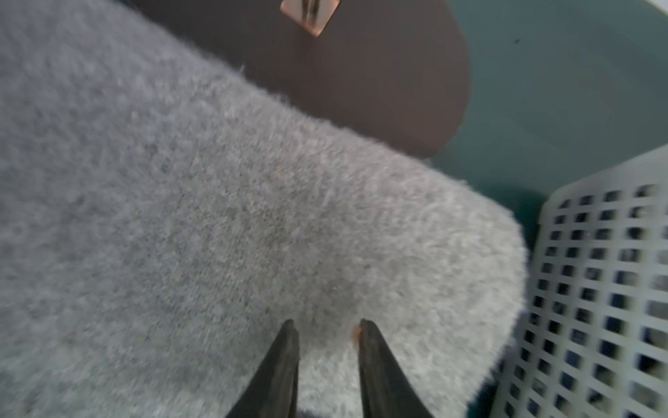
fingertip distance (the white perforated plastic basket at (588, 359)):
4.6 inches
